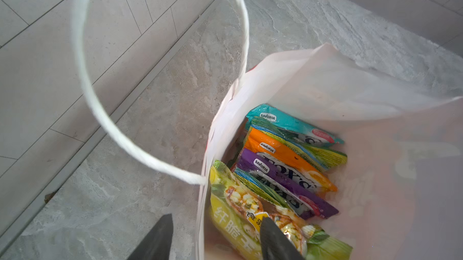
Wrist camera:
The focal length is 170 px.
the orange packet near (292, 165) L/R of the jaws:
Right.
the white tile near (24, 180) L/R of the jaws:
Left.
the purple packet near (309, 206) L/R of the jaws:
Right.
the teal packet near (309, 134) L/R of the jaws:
Right.
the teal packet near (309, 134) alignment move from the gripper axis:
Right: 0.14 m, down: 0.05 m.
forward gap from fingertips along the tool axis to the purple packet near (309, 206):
0.10 m.
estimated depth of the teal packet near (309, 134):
0.27 m.
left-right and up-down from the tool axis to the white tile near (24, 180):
Left: 0.35 m, down: 0.14 m.
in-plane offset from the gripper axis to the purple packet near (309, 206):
Right: 0.12 m, down: 0.11 m.
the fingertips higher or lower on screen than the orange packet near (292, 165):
Lower.
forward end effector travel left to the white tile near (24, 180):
0.16 m.
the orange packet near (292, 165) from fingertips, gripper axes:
Right: 0.11 m, down: 0.08 m, forward: 0.13 m.
